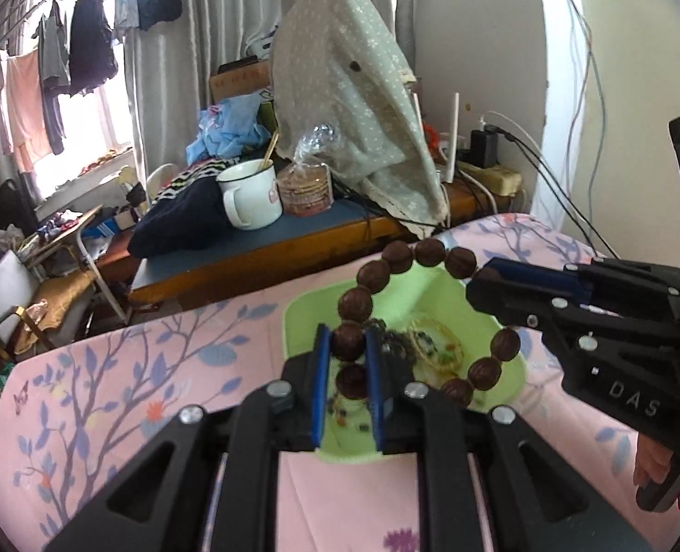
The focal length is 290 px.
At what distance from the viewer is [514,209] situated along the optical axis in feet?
1.453

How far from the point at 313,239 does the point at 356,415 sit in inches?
9.67

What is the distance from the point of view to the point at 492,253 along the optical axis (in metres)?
0.377

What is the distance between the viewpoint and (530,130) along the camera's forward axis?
0.360 m

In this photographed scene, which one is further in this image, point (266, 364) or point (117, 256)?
point (117, 256)

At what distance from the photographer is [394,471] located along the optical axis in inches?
6.95

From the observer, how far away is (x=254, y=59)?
1.012 meters

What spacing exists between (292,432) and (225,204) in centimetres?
33.9

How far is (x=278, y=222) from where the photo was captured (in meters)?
0.420

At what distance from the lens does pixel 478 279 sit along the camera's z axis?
125mm

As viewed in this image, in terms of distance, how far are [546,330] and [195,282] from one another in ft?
1.303

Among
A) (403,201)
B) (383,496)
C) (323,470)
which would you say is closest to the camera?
(383,496)

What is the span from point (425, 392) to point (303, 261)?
13.25 inches

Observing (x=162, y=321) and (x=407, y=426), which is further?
(x=162, y=321)

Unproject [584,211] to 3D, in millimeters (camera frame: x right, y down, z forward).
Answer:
(493, -127, 406)

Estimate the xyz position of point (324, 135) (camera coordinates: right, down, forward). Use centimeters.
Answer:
(-2.4, -20.9, 38.9)

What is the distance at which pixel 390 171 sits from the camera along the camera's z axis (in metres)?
0.381

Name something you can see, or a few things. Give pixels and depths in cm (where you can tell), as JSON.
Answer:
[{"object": "brown wooden bead bracelet", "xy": [371, 275]}, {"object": "white mug", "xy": [251, 198], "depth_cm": 37.5}, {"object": "green tray", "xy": [300, 316], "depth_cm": 26.9}]
